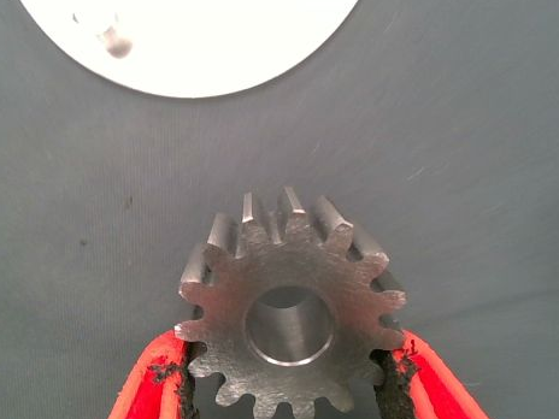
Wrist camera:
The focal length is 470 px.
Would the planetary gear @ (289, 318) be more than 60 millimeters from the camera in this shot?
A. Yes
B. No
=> A.
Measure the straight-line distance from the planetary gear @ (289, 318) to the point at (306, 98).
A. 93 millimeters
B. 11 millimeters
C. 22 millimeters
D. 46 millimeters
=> A.
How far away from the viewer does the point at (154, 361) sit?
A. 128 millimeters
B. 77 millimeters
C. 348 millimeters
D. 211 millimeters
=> B.
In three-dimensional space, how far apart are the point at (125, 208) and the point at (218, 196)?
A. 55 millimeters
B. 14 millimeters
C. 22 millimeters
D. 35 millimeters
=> D.
